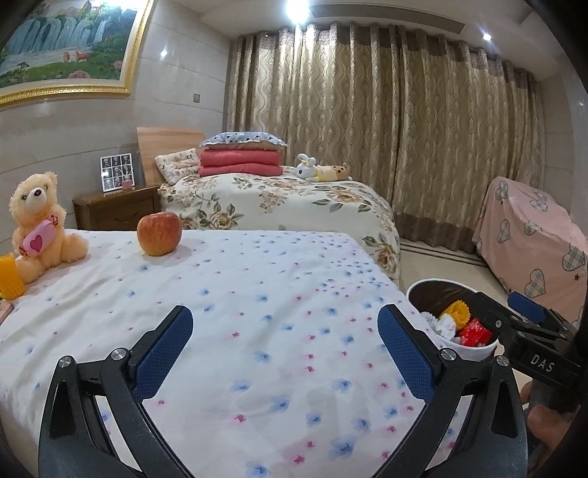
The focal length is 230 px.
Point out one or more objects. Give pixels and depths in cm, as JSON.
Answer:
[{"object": "flower-print bed", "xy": [257, 294], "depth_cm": 29.6}]

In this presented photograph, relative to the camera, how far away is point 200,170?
1.438 metres

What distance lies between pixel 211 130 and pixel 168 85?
78.1 centimetres

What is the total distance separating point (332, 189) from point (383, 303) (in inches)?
36.61

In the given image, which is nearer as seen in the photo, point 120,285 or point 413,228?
point 120,285

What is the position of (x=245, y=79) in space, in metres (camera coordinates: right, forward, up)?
(-0.411, 2.027, 1.809)

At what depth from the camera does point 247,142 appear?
4.668 ft

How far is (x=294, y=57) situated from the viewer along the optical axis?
5.865 feet

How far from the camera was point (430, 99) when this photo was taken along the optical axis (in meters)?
1.434

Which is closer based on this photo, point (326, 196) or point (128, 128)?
point (326, 196)

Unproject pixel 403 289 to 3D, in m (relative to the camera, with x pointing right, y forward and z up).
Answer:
(0.708, 1.178, -0.280)

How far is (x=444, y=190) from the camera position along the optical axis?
1692 mm

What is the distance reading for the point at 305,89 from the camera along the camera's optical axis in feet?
6.214

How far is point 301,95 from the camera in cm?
192.8

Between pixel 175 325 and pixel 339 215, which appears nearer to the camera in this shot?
pixel 175 325

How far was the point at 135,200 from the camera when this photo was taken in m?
1.163

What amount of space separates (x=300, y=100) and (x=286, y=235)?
2.013m

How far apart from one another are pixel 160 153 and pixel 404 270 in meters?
2.006
